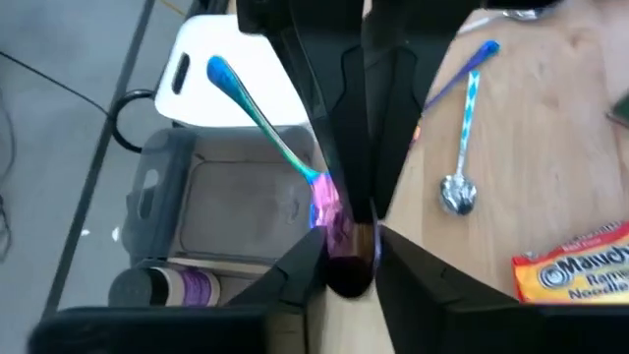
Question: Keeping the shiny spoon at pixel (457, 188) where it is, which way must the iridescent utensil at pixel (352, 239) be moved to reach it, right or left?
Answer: right

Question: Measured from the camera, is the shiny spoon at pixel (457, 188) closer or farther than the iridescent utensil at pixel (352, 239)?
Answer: farther

